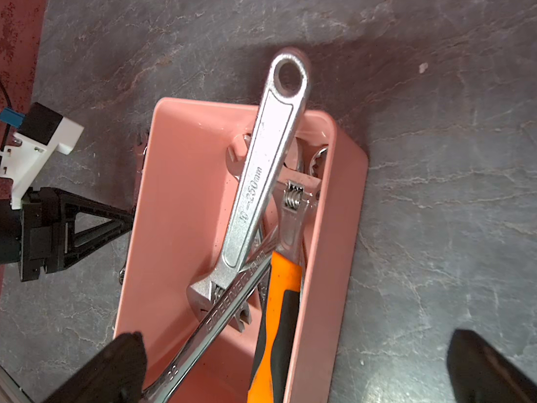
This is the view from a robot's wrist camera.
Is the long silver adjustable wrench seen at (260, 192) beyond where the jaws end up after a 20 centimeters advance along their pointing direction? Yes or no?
no
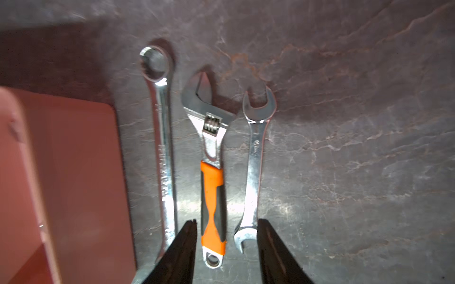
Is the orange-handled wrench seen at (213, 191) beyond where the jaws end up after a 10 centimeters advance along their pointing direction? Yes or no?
no
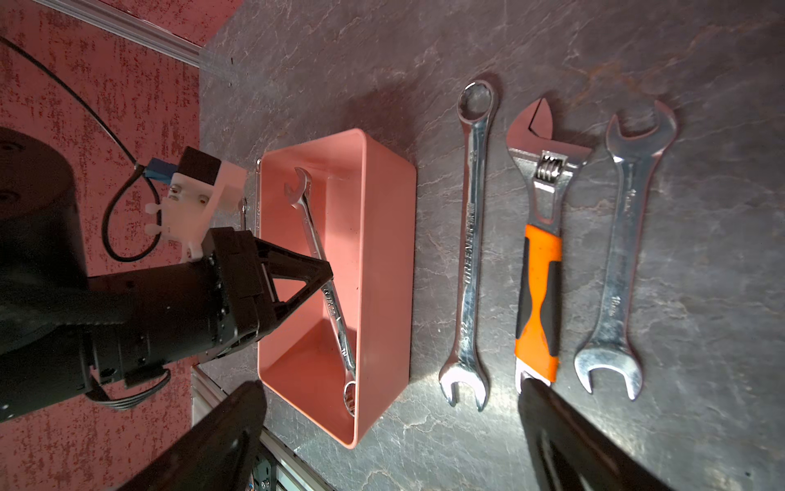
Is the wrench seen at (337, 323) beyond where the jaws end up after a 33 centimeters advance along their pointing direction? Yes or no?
no
